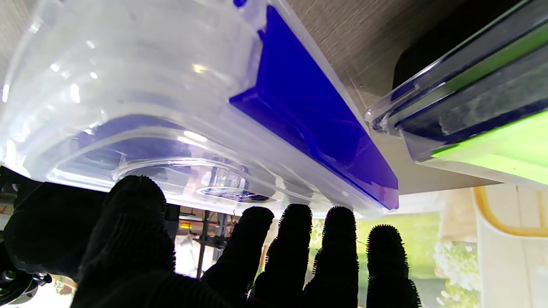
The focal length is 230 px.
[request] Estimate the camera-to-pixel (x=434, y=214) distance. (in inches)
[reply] 14.7 inches
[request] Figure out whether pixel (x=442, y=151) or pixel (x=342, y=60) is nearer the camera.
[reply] pixel (x=442, y=151)
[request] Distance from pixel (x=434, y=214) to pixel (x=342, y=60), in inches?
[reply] 14.2 inches
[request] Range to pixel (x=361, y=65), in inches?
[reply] 5.1 inches
